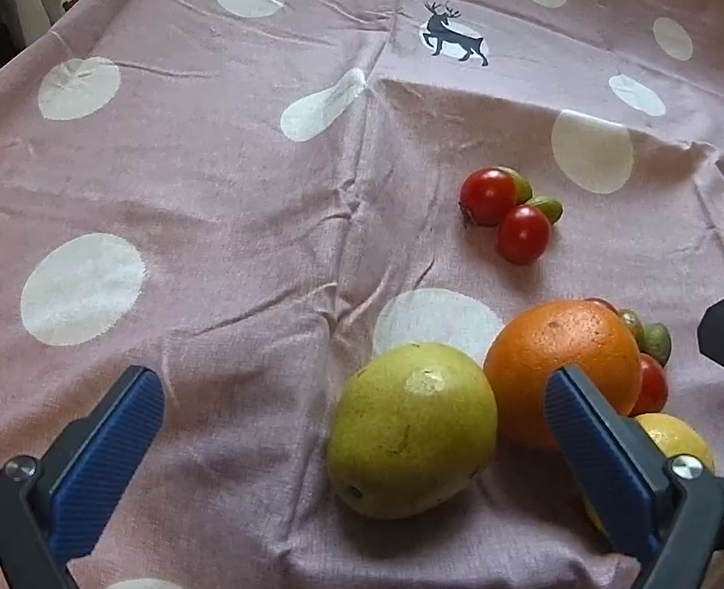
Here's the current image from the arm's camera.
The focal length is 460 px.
The distance between the lens and the spot at pixel (591,276) is 23.5 cm.
The distance between the lens and the spot at pixel (569,485) is 16.3 cm.
The distance between the lens and the spot at pixel (163,441) is 15.1 cm.
The distance between the lens and the spot at pixel (585,24) is 41.8 cm.
The distance between the lens and the spot at pixel (721,317) is 10.2 cm.
The distance between the lens and the spot at pixel (616,295) is 22.8 cm.
The camera sees the spot at pixel (669,148) at a depth of 27.2 cm.
